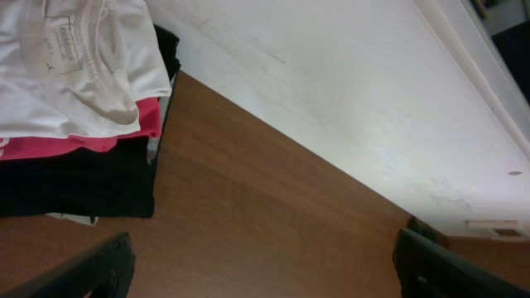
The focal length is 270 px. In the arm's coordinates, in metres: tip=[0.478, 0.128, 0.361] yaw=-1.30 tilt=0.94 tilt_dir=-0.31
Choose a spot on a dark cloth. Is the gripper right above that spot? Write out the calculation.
Dark cloth: at (85, 182)
Spot straight below the gripper: (107, 231)
Gap right in the picture ≈ -0.039 m
Gap up in the picture ≈ 0.060 m
Picture right, in the arm's axes = (cos(yaw), sin(yaw)) = (cos(-1.30), sin(-1.30)) = (0.267, -0.964)
Picture up, in the arm's axes = (-sin(yaw), cos(yaw)) = (0.964, 0.267)
Move = gap right · picture right + gap up · picture up = -0.039 · (0.267, -0.964) + 0.060 · (0.964, 0.267) = (0.047, 0.054) m
New position = tip + move = (0.478, 0.128) + (0.047, 0.054) = (0.525, 0.182) m
Distance to move = √(0.047² + 0.054²) = 0.072 m
Lined up (within 0.02 m)? 0.072 ≥ 0.02, so no
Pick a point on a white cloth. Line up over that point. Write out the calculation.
White cloth: at (81, 63)
Spot straight below the gripper: (107, 231)
Gap right in the picture ≈ -0.069 m
Gap up in the picture ≈ 0.174 m
Picture right, in the arm's axes = (cos(yaw), sin(yaw)) = (cos(-1.30), sin(-1.30)) = (0.267, -0.964)
Picture up, in the arm's axes = (-sin(yaw), cos(yaw)) = (0.964, 0.267)
Move = gap right · picture right + gap up · picture up = -0.069 · (0.267, -0.964) + 0.174 · (0.964, 0.267) = (0.149, 0.113) m
New position = tip + move = (0.478, 0.128) + (0.149, 0.113) = (0.627, 0.241) m
Distance to move = √(0.149² + 0.113²) = 0.187 m
Already lined up (within 0.02 m)? 0.187 ≥ 0.02, so no
